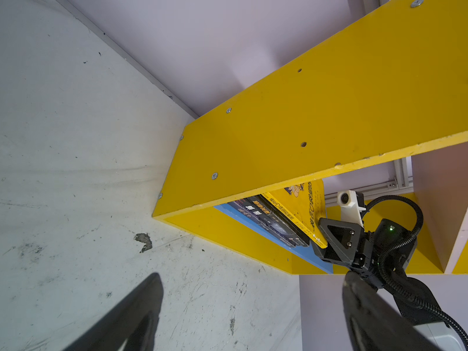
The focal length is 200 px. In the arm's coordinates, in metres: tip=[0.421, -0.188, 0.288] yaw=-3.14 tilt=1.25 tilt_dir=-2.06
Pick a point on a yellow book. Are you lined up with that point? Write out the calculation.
Yellow book: at (298, 200)
Spot straight below the gripper: (61, 294)
Error right in the picture ≈ 0.197 m
Error up in the picture ≈ 0.122 m
Picture right, in the arm's axes = (cos(yaw), sin(yaw)) = (cos(-3.14), sin(-3.14)) = (-1.000, -0.002)
Picture up, in the arm's axes = (-sin(yaw), cos(yaw)) = (0.002, -1.000)
Move = error right × picture right + error up × picture up = 0.197 × (-1.000, -0.002) + 0.122 × (0.002, -1.000) = (-0.197, -0.122) m
Goal = tip + move = (0.421, -0.188) + (-0.197, -0.122) = (0.224, -0.310) m
Distance to move = √((-0.197)² + (-0.122)²) = 0.232 m
Lined up (within 0.02 m)? 0.232 ≥ 0.02, so no
